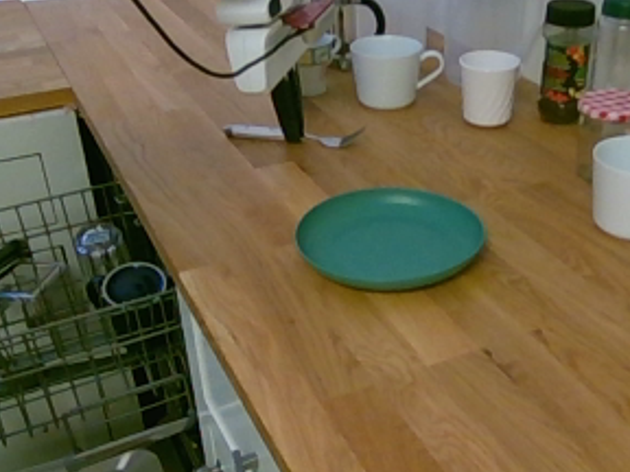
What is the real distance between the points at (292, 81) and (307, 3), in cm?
10.9
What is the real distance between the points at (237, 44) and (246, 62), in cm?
2.1
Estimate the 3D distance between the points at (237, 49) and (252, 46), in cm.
1.9
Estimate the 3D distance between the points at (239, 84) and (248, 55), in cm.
3.7
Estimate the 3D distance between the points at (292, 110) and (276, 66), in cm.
8.4
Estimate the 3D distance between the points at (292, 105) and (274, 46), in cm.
9.3
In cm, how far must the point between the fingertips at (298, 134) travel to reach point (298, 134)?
1.4
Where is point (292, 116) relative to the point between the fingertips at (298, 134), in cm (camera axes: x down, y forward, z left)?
-1.7, -3.2, 0.4
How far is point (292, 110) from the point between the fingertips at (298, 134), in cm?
4.6
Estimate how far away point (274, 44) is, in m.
1.01
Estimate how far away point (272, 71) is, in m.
1.00
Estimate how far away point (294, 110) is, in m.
1.08
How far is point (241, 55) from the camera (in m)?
0.96
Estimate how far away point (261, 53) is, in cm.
95.9
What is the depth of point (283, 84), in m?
1.05
